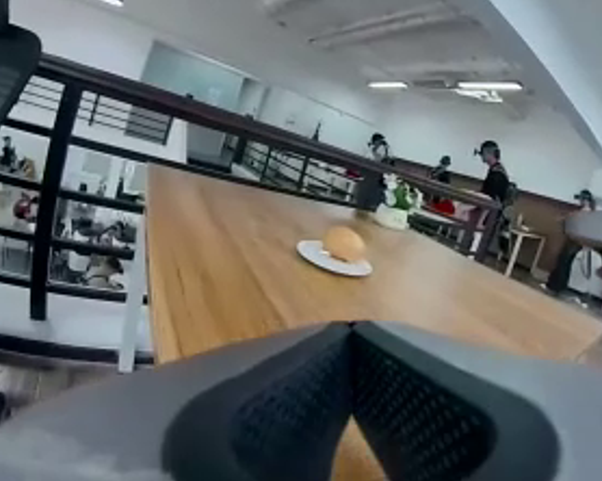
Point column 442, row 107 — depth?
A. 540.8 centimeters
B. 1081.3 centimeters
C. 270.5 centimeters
A
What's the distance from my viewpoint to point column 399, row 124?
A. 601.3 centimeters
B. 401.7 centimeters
A
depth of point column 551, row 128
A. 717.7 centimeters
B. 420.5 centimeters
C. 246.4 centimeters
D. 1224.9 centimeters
B
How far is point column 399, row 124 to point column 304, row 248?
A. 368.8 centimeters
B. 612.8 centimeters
B
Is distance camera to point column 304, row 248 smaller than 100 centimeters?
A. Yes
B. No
A
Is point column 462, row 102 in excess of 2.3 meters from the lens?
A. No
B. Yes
B
